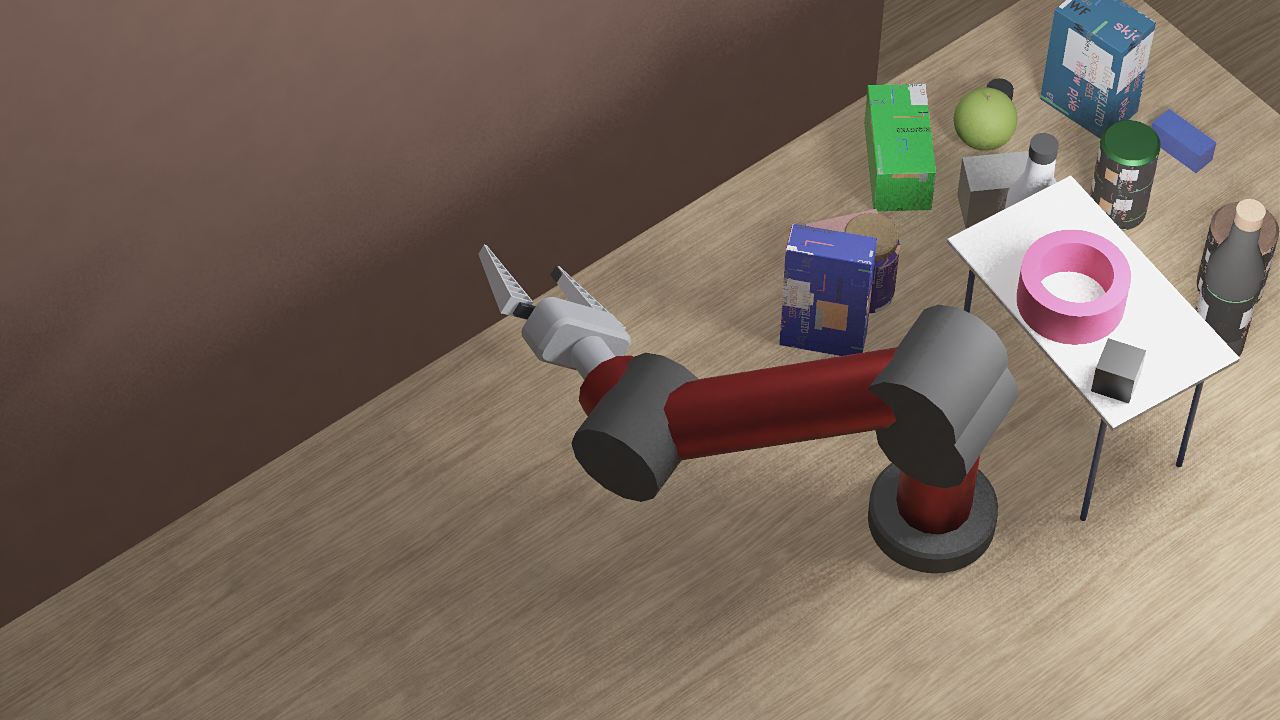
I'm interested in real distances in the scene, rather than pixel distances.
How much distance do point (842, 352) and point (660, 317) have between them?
20.5 cm

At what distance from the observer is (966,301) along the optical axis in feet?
10.507

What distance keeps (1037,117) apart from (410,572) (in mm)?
936

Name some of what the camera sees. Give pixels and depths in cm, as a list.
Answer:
- box (1097, 62): 341.9 cm

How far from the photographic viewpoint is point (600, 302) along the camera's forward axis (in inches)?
132.43

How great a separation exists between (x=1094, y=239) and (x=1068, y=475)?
0.285 metres

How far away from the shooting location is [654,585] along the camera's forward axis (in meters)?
3.148

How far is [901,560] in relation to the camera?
10.337ft

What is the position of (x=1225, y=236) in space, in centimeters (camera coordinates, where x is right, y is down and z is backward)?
(63.2, -13.3, -328.0)

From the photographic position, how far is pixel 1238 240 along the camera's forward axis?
3.167 m

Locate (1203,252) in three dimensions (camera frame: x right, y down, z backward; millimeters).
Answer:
(619, -118, -3337)

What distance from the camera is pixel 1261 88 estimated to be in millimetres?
4412

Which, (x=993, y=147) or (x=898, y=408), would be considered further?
(x=993, y=147)

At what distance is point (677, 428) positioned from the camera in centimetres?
302.1

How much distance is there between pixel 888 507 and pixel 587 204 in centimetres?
97.6

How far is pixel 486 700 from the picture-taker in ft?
10.063

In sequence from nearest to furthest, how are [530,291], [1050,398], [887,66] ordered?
1. [1050,398]
2. [530,291]
3. [887,66]

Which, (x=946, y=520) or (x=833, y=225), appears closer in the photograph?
(x=946, y=520)
